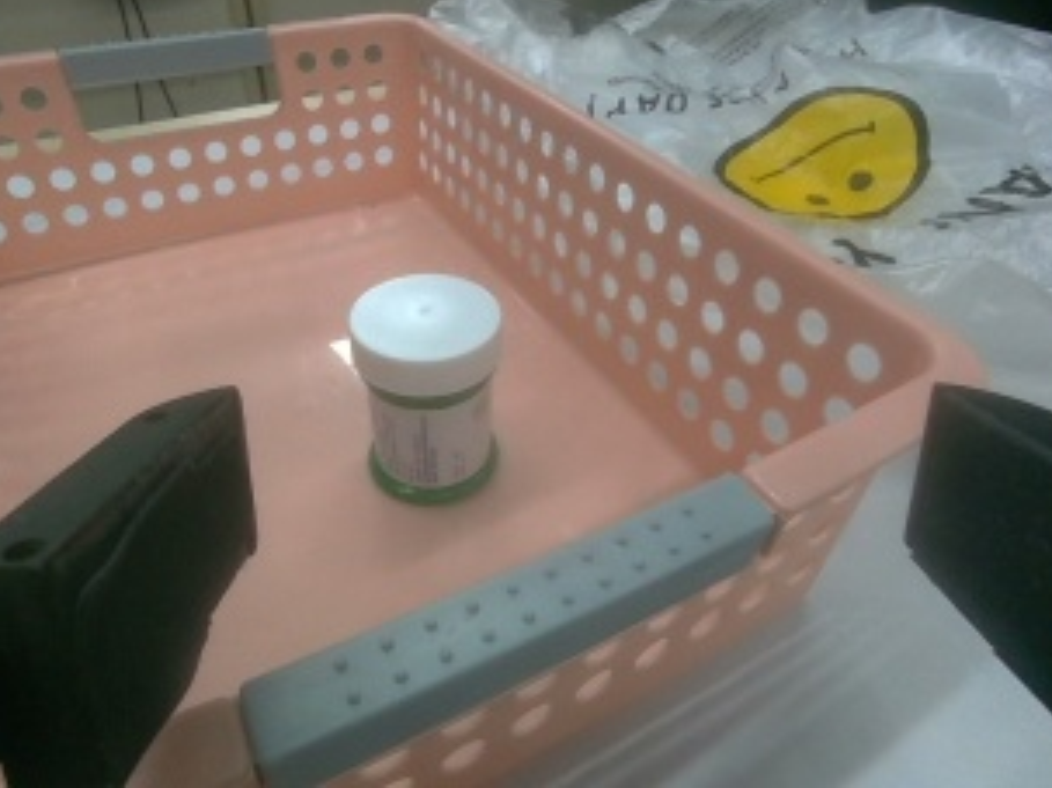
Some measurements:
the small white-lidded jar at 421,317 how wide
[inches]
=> Roughly 1.3 in.
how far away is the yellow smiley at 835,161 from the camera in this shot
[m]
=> Maybe 0.379 m.
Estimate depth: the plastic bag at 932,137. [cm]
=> The plastic bag at 932,137 sits about 39.0 cm away.
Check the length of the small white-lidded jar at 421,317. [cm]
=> Around 6.5 cm long.
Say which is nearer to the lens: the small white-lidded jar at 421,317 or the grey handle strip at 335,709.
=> The grey handle strip is closest.
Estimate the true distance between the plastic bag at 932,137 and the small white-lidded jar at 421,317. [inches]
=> It comes to 12.9 in.
